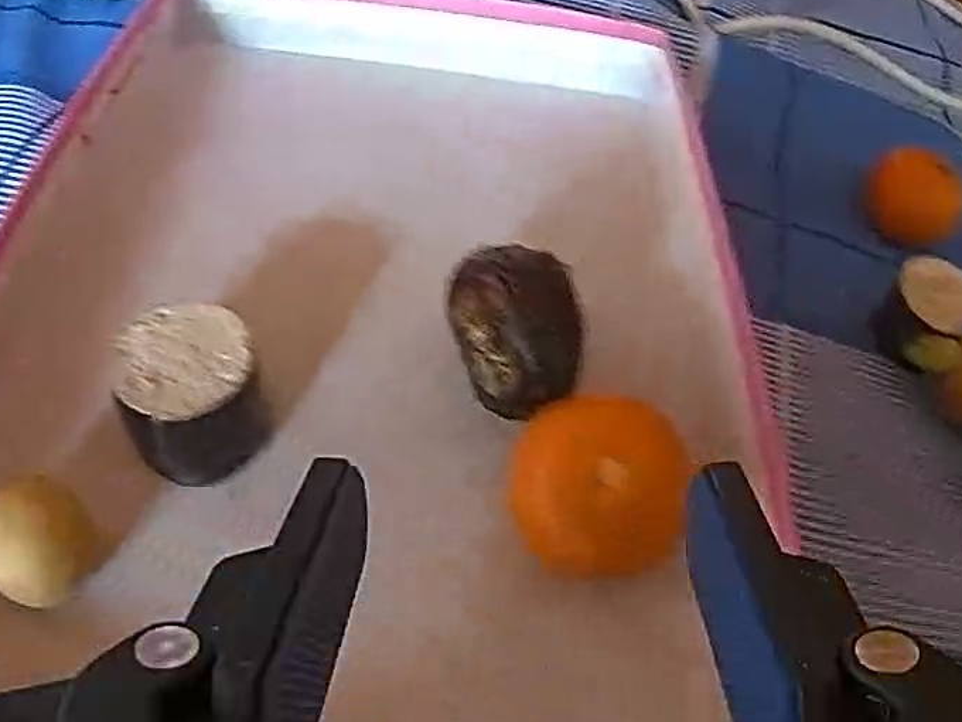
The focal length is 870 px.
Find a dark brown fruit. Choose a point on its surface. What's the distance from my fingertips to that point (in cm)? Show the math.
Where the fingertips would meet: pixel (521, 479), depth ~ 13.1 cm
Dark brown fruit: pixel (512, 327), depth ~ 18.9 cm
Ahead = object depth - fingertip depth = 18.9 - 13.1 = 5.8 cm
Right of the fingertips ~ -0.2 cm
Down from the fingertips ~ -1.9 cm
Straight-line distance = sqrt(ahead**2 + right**2 + down**2) = sqrt(5.8**2 + (-0.2)**2 + (-1.9)**2) = 6.1 cm
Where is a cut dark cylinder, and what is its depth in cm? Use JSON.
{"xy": [186, 390], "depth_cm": 17.1}
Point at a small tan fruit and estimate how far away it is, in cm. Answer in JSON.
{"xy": [34, 541], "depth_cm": 14.6}
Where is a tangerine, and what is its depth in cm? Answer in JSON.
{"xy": [596, 484], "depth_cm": 17.0}
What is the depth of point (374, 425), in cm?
20.6
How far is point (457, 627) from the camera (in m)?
0.172
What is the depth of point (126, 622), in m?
0.156
